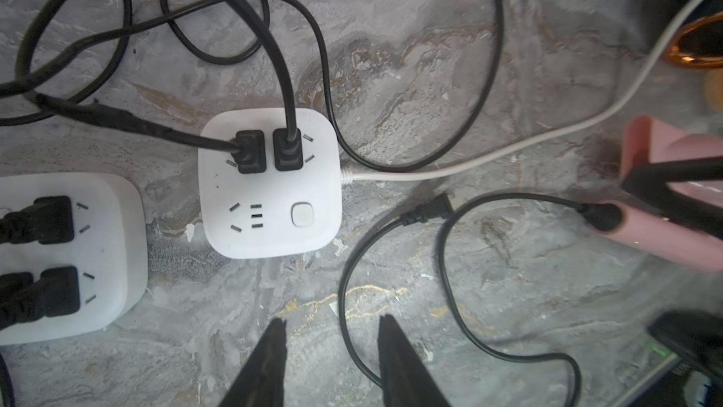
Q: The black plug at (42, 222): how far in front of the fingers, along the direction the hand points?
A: about 0.061m
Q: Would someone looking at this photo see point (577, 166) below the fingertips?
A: no
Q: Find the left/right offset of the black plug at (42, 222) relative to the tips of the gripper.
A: left by 0.163m
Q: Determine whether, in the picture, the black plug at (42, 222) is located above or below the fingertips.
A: above
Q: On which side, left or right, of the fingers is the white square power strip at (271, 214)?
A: left
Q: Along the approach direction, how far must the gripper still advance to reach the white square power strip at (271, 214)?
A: about 0.092m
